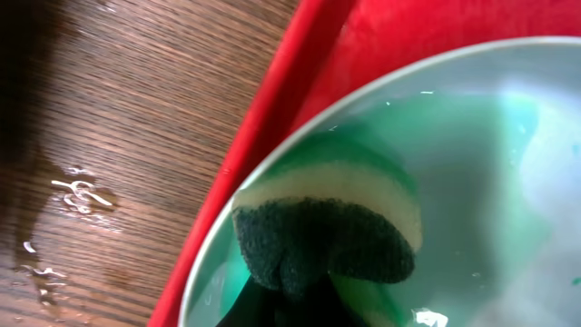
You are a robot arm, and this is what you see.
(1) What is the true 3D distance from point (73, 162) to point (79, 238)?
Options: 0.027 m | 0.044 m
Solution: 0.027 m
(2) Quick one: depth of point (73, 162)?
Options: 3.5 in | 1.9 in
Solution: 3.5 in
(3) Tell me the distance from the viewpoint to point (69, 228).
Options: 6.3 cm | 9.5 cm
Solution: 9.5 cm
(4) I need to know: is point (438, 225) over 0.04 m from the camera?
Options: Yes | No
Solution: Yes
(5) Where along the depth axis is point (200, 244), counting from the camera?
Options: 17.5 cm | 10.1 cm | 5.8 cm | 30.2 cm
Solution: 10.1 cm
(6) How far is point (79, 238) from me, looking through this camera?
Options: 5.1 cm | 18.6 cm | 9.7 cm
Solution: 9.7 cm
